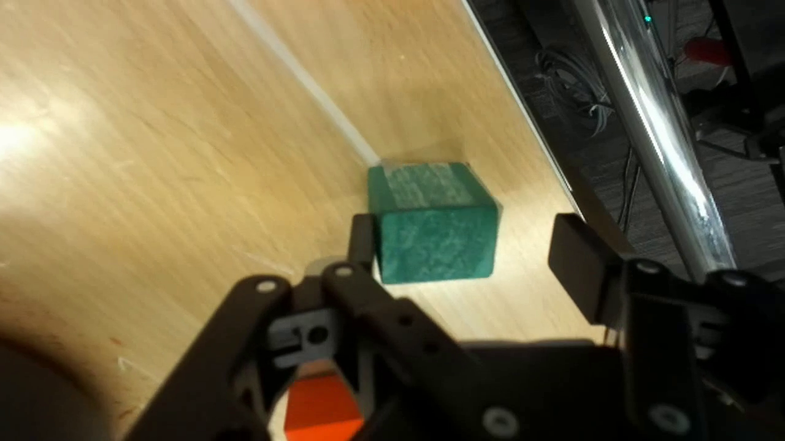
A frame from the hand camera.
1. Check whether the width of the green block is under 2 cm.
No.
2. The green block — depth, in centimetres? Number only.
14.7
